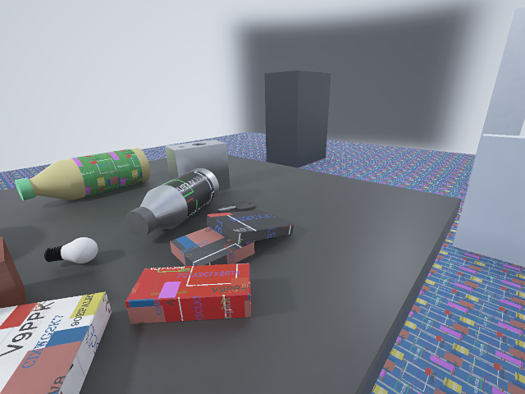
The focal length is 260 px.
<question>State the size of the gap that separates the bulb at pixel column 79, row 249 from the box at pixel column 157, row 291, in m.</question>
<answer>0.08 meters</answer>
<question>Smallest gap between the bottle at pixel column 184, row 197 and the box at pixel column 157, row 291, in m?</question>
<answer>0.07 meters</answer>
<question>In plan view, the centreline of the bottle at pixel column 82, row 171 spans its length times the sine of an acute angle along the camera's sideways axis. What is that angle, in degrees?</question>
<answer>41 degrees</answer>
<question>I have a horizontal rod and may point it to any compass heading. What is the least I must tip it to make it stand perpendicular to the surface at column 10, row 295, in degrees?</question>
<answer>0 degrees</answer>
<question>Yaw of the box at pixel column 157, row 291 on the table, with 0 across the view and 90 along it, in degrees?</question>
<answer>3 degrees</answer>
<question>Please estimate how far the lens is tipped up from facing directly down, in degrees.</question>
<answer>69 degrees</answer>
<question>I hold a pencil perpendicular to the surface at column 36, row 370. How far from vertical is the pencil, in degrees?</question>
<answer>0 degrees</answer>
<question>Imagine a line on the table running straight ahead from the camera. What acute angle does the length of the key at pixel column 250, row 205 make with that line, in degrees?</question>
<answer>66 degrees</answer>
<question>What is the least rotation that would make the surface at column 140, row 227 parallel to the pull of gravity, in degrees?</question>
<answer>0 degrees</answer>
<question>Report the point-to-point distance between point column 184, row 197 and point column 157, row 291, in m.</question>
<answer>0.14 meters</answer>
